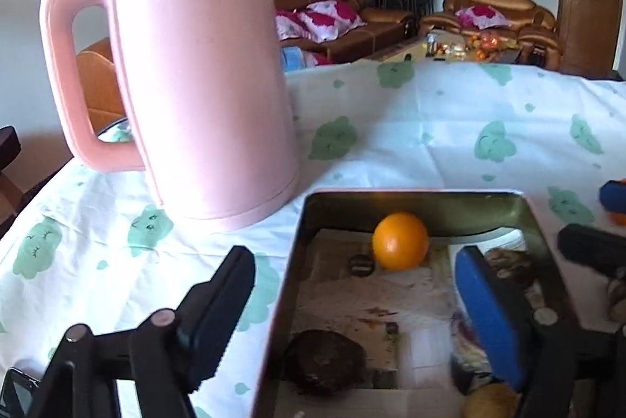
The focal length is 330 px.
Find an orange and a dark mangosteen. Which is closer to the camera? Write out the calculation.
Orange: pixel (399, 241), depth ≈ 18.9 cm
Dark mangosteen: pixel (325, 360), depth ≈ 13.2 cm
Compare the depths: 13.2 < 18.9
Closer to the camera: dark mangosteen
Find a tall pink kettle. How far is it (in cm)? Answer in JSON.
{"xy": [201, 66], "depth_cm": 18.9}
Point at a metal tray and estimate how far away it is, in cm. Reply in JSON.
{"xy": [417, 201], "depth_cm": 21.3}
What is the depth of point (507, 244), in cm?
20.9
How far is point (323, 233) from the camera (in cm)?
22.9
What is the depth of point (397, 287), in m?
0.197
